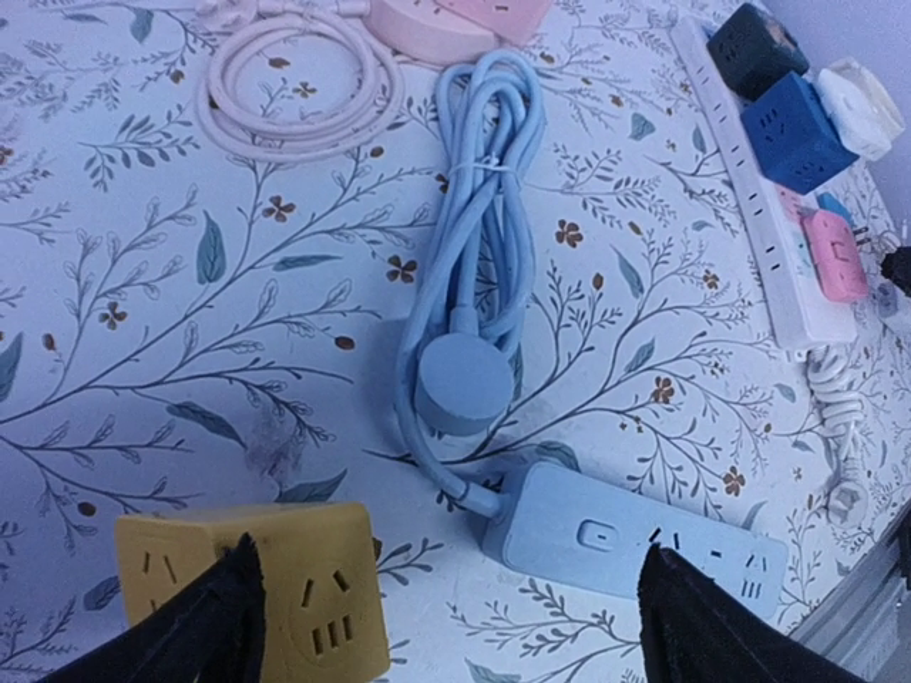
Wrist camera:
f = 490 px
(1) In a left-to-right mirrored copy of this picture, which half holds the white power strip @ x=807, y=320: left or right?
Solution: Left.
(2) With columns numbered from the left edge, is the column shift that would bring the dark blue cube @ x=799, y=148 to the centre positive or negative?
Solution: Negative.
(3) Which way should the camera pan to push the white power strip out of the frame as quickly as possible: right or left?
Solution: Left.
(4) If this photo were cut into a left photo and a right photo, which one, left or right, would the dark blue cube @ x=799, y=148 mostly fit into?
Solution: Right.
